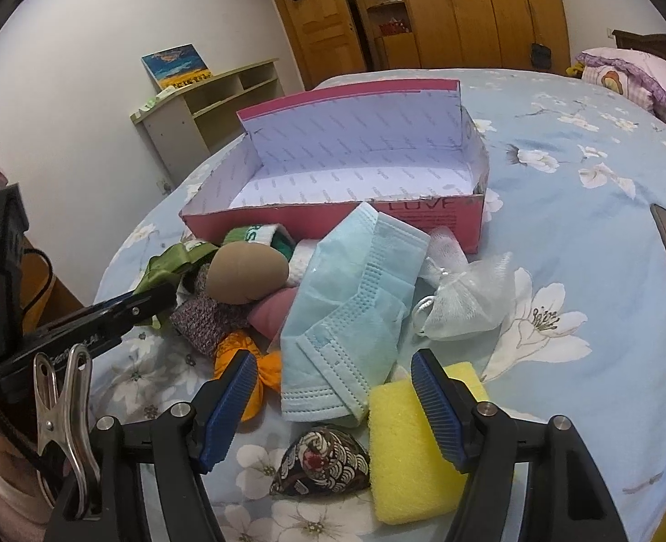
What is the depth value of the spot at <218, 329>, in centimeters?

17.4 centimeters

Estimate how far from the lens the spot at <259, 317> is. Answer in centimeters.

16.4 centimeters

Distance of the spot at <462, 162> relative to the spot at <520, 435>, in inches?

10.8 inches

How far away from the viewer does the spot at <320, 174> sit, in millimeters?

308 millimeters

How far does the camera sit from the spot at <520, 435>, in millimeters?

60 millimeters

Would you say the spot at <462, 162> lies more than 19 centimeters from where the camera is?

yes

